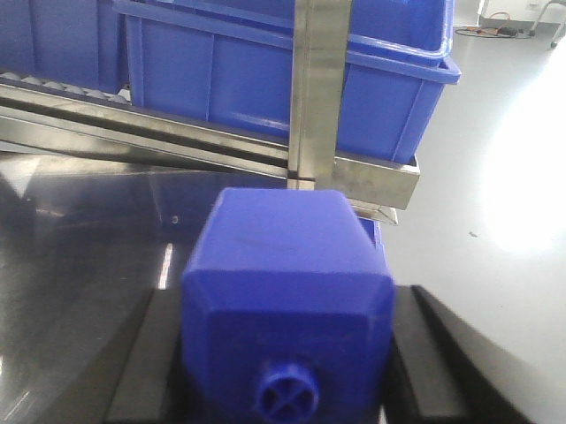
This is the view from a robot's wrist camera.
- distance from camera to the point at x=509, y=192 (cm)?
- That's 192.5 cm.
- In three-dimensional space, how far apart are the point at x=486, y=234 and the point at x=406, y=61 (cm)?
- 129.3 cm or so.
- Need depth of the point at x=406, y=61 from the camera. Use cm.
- Its depth is about 58.0 cm.
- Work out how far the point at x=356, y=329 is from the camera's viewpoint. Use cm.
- Roughly 7.5 cm.
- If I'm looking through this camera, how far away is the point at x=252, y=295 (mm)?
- Looks like 74 mm.
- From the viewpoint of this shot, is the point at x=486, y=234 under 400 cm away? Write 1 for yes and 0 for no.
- 1
